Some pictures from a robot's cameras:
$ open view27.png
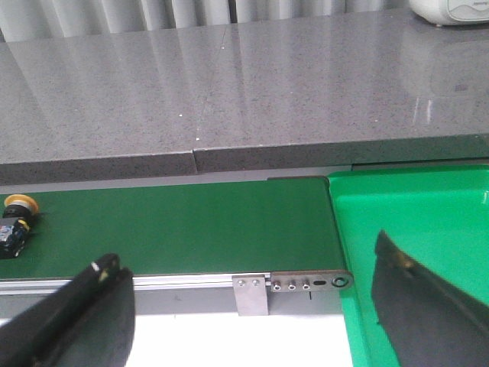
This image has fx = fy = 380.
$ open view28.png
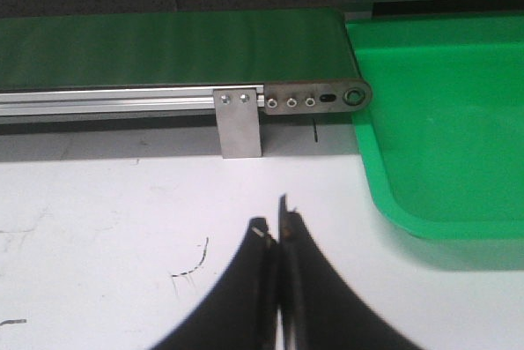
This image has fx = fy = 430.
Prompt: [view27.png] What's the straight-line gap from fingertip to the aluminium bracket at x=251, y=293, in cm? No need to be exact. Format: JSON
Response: {"result_cm": 29}

